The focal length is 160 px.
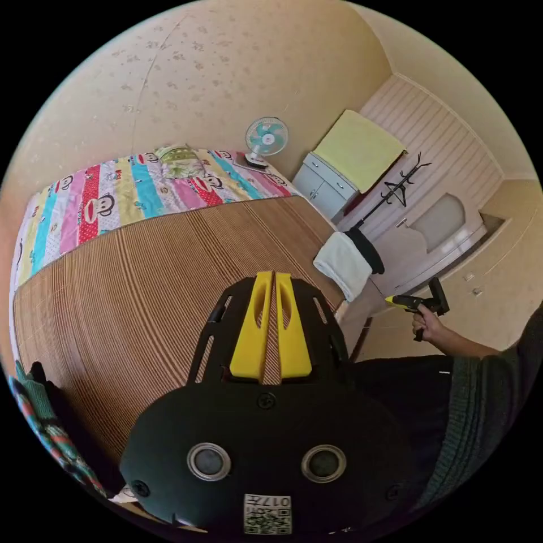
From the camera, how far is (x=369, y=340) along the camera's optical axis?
1316 mm

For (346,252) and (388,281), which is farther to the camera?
(388,281)

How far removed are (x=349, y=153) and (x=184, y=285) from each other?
2.358 metres

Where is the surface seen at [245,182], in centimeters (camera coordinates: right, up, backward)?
(-20.2, 67.3, -101.8)

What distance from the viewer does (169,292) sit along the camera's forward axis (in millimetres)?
434

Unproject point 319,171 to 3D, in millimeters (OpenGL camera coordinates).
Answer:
(629, 1438, -1848)

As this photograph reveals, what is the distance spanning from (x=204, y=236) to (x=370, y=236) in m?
2.281

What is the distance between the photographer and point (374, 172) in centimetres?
149.8

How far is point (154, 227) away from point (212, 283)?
0.350m

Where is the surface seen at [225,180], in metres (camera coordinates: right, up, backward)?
(-0.322, 0.640, -0.927)

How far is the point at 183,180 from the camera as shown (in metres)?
0.756

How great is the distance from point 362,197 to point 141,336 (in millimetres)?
2506

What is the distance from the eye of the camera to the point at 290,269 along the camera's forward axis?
0.736 metres

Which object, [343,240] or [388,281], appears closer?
[343,240]

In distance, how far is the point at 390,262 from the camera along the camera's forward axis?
2006 mm

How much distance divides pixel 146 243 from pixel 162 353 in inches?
15.39

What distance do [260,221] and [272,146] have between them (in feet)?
2.894

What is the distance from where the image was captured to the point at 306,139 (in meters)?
1.588

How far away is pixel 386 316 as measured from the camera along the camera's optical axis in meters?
1.436

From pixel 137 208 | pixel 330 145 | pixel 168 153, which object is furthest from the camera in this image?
pixel 330 145

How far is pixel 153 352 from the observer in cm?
32.8

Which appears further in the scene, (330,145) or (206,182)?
(330,145)

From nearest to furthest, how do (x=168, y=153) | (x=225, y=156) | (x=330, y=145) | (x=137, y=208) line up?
(x=137, y=208), (x=168, y=153), (x=225, y=156), (x=330, y=145)
